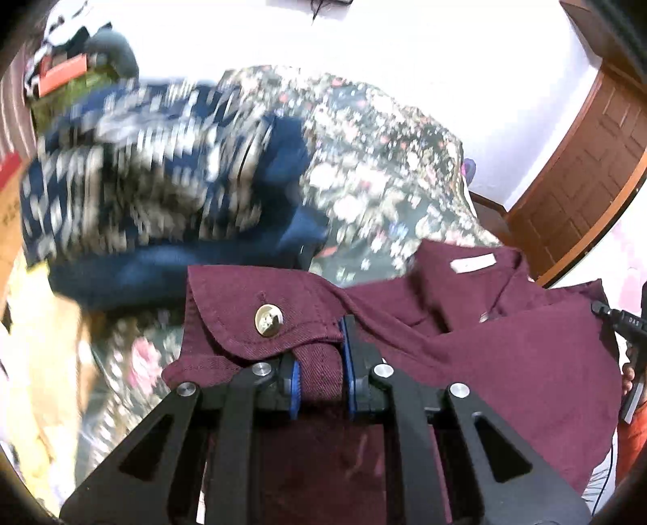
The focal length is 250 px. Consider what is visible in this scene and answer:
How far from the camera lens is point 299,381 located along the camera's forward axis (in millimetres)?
81

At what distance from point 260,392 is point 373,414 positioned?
0.121ft

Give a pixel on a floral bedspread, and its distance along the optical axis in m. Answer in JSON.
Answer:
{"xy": [376, 194], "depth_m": 0.303}

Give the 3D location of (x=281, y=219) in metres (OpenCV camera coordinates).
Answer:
(-0.029, -0.028, 0.166)

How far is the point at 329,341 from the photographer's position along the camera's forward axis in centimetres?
9.7

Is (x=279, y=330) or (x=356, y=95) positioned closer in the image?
(x=279, y=330)

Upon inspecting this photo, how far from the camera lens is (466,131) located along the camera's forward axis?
130.4cm

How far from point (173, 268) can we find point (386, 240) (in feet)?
0.720

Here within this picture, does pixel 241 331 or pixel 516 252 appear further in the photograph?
pixel 516 252

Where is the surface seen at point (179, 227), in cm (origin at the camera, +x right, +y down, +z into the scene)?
(-9.0, -2.0, 13.4)

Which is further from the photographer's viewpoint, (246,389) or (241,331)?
(241,331)

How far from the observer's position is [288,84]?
0.469 m

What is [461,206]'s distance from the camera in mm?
590

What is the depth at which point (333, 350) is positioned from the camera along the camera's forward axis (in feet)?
0.311

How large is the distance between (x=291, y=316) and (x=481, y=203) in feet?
7.448

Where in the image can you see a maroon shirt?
(506, 364)

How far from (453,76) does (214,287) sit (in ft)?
5.298

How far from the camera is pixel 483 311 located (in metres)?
0.218

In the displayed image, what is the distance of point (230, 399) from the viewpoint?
0.063m
